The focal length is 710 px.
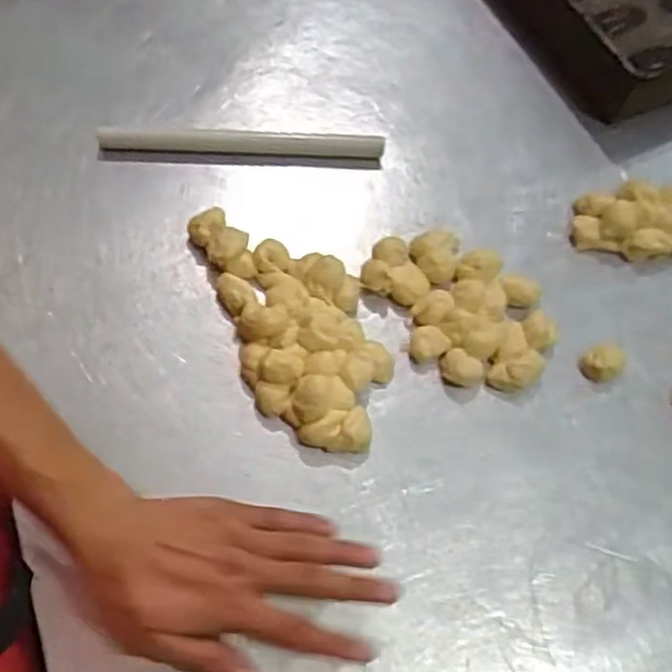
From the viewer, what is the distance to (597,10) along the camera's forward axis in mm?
855

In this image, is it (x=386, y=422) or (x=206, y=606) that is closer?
(x=206, y=606)

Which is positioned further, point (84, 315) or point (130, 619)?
point (84, 315)

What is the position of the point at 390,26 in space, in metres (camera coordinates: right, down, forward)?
(0.056, -0.333, 0.803)

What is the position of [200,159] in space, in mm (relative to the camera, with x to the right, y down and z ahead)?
(-131, -169, 685)

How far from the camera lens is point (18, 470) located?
1.319ft

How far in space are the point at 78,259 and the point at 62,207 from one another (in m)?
0.062

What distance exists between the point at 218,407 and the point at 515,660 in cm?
29.3

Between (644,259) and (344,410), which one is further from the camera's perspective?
(644,259)

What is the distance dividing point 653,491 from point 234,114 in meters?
0.503

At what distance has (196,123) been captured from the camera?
71.2 centimetres

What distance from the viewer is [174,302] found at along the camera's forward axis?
0.617 m

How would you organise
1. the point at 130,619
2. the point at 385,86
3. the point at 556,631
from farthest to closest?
the point at 385,86 > the point at 556,631 > the point at 130,619

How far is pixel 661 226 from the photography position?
2.250 feet

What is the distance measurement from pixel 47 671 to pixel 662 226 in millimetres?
636

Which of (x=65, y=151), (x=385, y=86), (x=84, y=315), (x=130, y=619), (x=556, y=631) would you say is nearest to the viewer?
(x=130, y=619)

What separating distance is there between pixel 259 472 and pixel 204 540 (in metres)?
0.108

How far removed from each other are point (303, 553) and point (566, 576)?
0.214 m

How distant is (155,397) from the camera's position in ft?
1.870

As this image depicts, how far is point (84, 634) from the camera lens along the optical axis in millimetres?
482

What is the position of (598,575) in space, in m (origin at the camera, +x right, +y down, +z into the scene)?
(0.196, 0.181, 0.546)

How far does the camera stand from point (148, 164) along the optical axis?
0.680 m

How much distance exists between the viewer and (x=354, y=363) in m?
0.579
